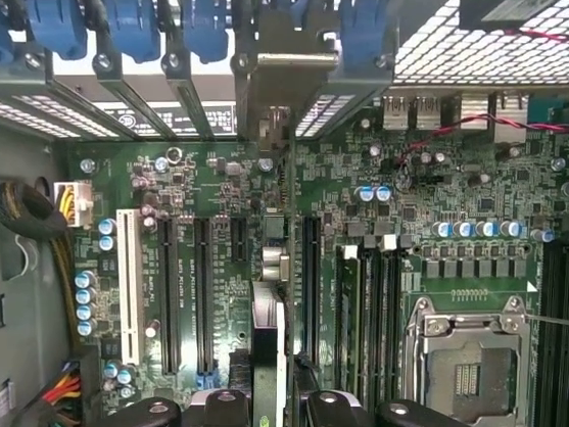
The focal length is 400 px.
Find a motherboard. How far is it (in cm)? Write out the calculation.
Pixel: (400, 250)
Opposite edges: (75, 247), (543, 285)
Span in the image = √((543 − 75)² + (285 − 247)²) = 470 px
Real span ≈ 27.6 cm
Distance from the camera = focal length × real span / span in the image = 400 × 27.6 / 470 = 23.5 cm
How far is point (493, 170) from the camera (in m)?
0.231
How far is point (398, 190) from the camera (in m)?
0.230
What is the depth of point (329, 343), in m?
0.236
